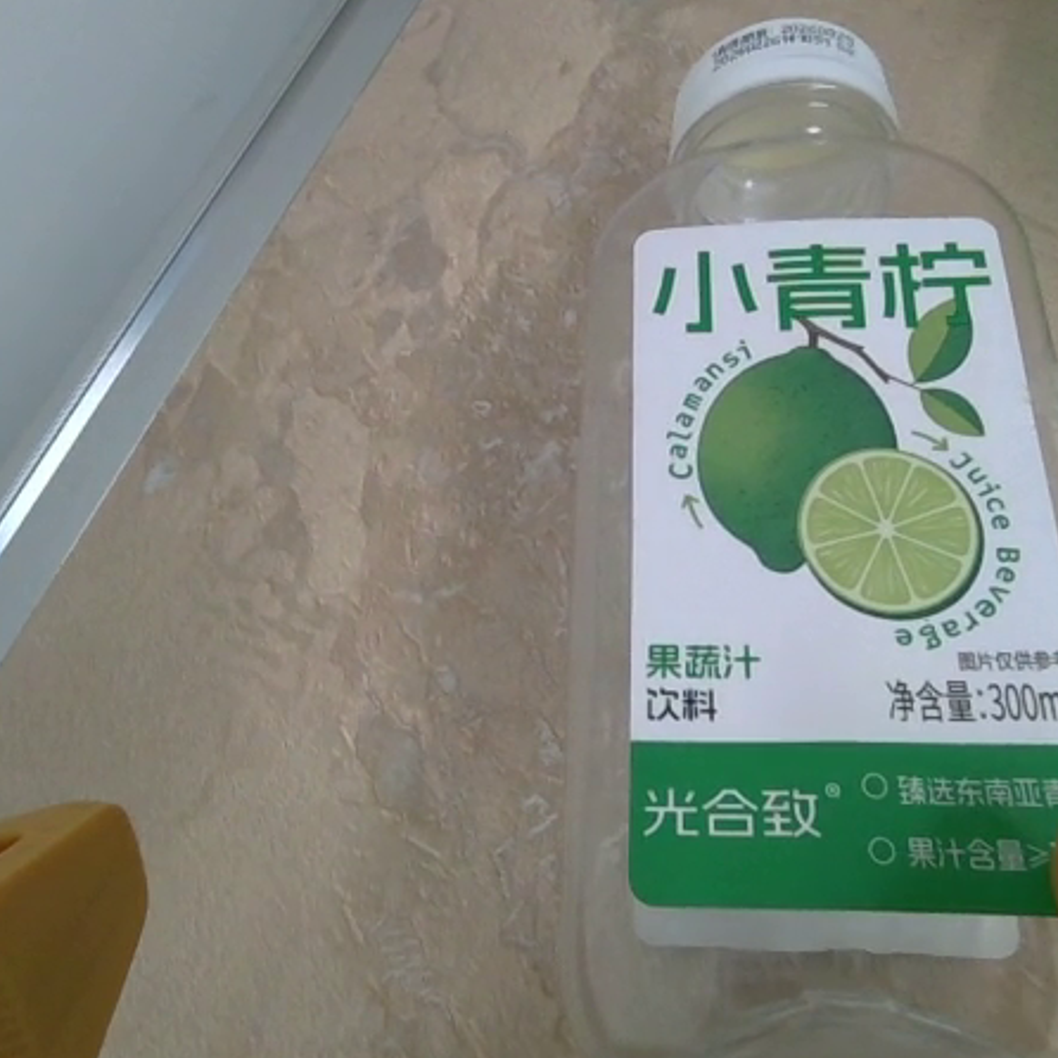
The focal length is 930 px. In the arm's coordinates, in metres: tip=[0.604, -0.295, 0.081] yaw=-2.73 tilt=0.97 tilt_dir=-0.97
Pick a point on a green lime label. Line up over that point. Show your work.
Green lime label: at (817, 572)
Where the gripper would land: (617, 847)
Gap right in the image ≈ 0.025 m
Gap up in the image ≈ 0.032 m
Image right, in the arm's axes = (cos(yaw), sin(yaw)) = (cos(-2.73), sin(-2.73)) = (-0.916, -0.400)
Image up, in the arm's axes = (-sin(yaw), cos(yaw)) = (0.400, -0.916)
Move = gap right × image right + gap up × image up = 0.025 × (-0.916, -0.400) + 0.032 × (0.400, -0.916) = (-0.010, -0.039) m
Target = tip + move = (0.604, -0.295) + (-0.010, -0.039) = (0.594, -0.334) m
Length of the move = √((-0.010)² + (-0.039)²) = 0.040 m
Already lined up (within 0.02 m)? 0.040 ≥ 0.02, so no
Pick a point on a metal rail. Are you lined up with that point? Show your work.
Metal rail: at (141, 383)
Where the gripper would land: (617, 847)
Gap right in the image ≈ -0.126 m
Gap up in the image ≈ 0.113 m
Image right, in the arm's axes = (cos(yaw), sin(yaw)) = (cos(-2.73), sin(-2.73)) = (-0.916, -0.400)
Image up, in the arm's axes = (-sin(yaw), cos(yaw)) = (0.400, -0.916)
Move = gap right × image right + gap up × image up = -0.126 × (-0.916, -0.400) + 0.113 × (0.400, -0.916) = (0.161, -0.053) m
Target = tip + move = (0.604, -0.295) + (0.161, -0.053) = (0.765, -0.348) m
Length of the move = √(0.161² + (-0.053)²) = 0.169 m
Lined up (within 0.02 m)? 0.169 ≥ 0.02, so no
